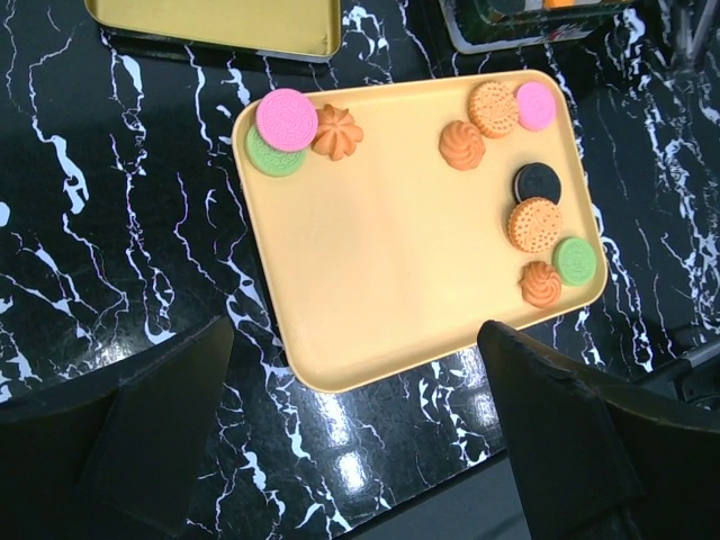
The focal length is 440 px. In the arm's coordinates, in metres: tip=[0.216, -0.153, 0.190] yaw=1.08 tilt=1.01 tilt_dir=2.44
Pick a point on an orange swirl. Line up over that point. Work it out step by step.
Orange swirl: pixel (338, 132)
Spot straight below the gripper: (281, 326)
Error right in the image ≈ 0.037 m
Error up in the image ≈ 0.146 m
Image right, in the arm's axes = (cos(yaw), sin(yaw)) = (cos(1.08), sin(1.08)) = (0.471, 0.882)
Image up, in the arm's axes = (-sin(yaw), cos(yaw)) = (-0.882, 0.471)
Move = error right × image right + error up × image up = 0.037 × (0.471, 0.882) + 0.146 × (-0.882, 0.471) = (-0.111, 0.101) m
New position = tip + move = (0.216, -0.153) + (-0.111, 0.101) = (0.105, -0.052) m
Distance to move = √((-0.111)² + 0.101²) = 0.150 m
Lined up before moving (within 0.02 m)? 0.150 ≥ 0.02, so no
